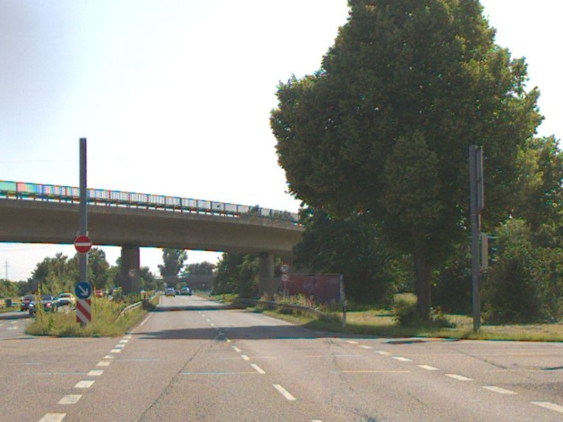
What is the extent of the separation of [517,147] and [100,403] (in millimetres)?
36446

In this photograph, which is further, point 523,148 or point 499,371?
point 523,148

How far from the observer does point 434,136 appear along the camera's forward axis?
5239 cm

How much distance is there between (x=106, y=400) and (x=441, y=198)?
3729 centimetres

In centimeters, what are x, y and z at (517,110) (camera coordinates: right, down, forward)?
(962, -390, 5191)

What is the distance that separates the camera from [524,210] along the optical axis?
51845 millimetres

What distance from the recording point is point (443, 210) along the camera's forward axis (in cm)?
5507

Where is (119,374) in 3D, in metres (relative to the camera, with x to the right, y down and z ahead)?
(-3.04, 2.93, 23.20)

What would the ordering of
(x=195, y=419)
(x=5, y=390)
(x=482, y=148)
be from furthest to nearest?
(x=482, y=148)
(x=5, y=390)
(x=195, y=419)

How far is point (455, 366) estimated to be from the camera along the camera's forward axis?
25.4 metres

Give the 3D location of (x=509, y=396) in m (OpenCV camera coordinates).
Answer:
(3.38, 2.62, 18.54)

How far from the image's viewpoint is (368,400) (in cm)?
1775

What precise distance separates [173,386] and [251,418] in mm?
5332

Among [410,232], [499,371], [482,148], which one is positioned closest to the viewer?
[499,371]

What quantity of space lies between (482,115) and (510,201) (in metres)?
4.29

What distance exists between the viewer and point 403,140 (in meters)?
49.6

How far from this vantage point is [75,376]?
2227cm

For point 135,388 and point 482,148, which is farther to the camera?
point 482,148

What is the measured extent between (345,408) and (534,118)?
123 feet

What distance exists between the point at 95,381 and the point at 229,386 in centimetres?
257

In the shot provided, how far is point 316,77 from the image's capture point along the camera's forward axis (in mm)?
55340

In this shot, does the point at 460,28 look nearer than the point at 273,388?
No

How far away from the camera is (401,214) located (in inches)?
2022
